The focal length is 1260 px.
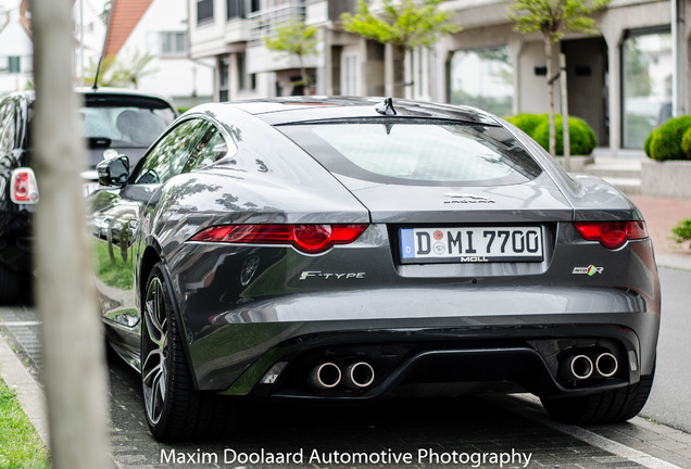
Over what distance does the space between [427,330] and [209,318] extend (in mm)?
829

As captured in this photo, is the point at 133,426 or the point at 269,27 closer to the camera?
the point at 133,426

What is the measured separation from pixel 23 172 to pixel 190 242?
17.2 feet

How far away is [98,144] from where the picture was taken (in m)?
10.7

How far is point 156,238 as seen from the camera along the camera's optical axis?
530cm

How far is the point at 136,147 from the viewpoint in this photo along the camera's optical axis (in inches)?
425

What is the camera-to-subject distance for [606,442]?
5293mm

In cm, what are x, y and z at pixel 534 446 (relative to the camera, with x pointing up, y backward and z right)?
(-88, -523, 78)

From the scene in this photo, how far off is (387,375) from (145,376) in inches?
52.5

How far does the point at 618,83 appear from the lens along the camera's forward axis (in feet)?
99.8

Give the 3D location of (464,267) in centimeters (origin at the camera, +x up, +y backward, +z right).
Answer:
(-12, -471, 45)

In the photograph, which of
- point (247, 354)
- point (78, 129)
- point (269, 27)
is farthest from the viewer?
point (269, 27)

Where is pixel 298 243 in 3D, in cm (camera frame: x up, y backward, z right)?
(-3, -462, -17)

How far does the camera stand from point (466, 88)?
1487 inches

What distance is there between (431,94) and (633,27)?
32.1 ft

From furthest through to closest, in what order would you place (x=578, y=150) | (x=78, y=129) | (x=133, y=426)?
1. (x=578, y=150)
2. (x=133, y=426)
3. (x=78, y=129)

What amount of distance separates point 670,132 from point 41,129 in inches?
828

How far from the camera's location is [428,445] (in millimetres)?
5215

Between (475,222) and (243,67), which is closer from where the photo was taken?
(475,222)

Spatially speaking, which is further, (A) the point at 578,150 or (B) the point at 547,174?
(A) the point at 578,150

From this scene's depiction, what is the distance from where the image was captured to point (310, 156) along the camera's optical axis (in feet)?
16.6

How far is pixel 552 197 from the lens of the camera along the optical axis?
4980 millimetres

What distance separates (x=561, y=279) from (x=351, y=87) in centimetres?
4106
